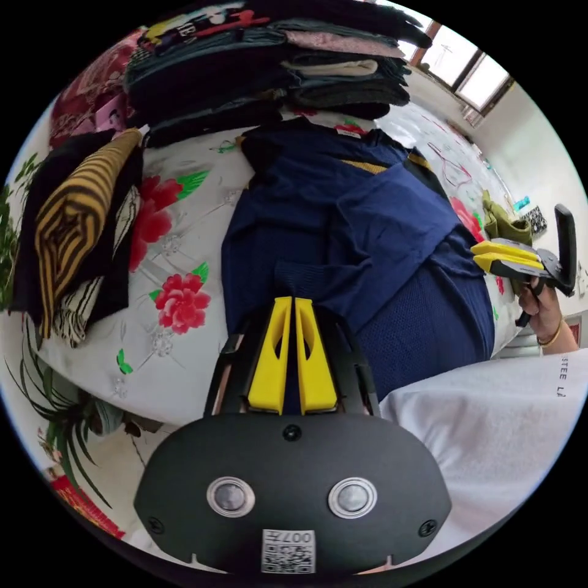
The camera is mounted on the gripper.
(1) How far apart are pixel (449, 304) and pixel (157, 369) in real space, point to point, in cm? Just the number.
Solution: 45.7
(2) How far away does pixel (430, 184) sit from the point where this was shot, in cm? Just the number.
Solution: 28.3
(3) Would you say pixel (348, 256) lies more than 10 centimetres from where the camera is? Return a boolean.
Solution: true
